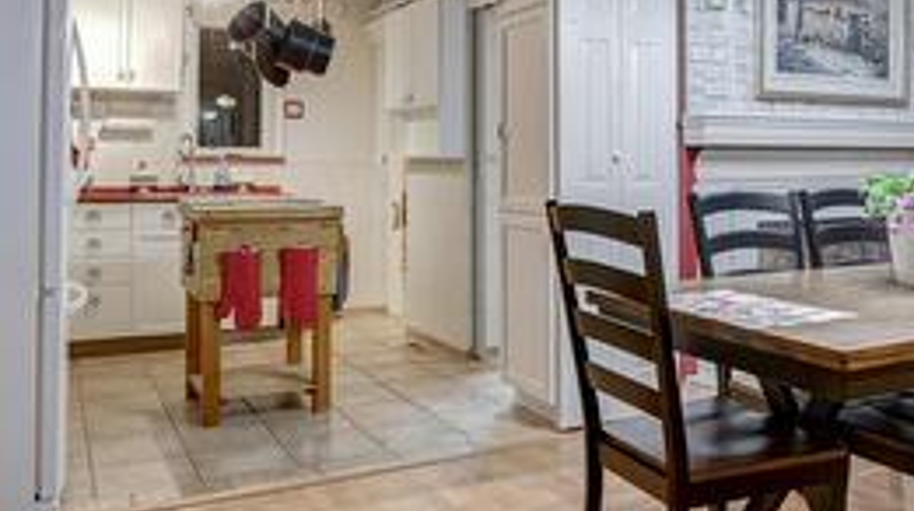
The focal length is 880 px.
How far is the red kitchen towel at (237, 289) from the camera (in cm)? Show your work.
Edge pixels: (241, 247), (241, 331)
Actual size ≈ 35.7 cm
Apparent size = 331 - 247 = 84 px
Distance = focal length · actual size / apparent size = 880 · 35.7 / 84 = 374.0 cm
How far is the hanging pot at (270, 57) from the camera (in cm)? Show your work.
Edge pixels: (267, 28), (275, 87)
Actual size ≈ 28.3 cm
Apparent size = √((275 - 267)² + (87 - 28)²) = 60 px
Distance = focal length · actual size / apparent size = 880 · 28.3 / 60 = 415.1 cm
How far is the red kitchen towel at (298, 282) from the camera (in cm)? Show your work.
Edge pixels: (299, 247), (298, 327)
Actual size ≈ 35.3 cm
Apparent size = √((299 - 298)² + (327 - 247)²) = 80 px
Distance = focal length · actual size / apparent size = 880 · 35.3 / 80 = 388.3 cm
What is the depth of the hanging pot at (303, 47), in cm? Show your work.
Edge pixels: (308, 22), (308, 74)
Actual size ≈ 24.3 cm
Apparent size = 74 - 22 = 52 px
Distance = focal length · actual size / apparent size = 880 · 24.3 / 52 = 411.2 cm
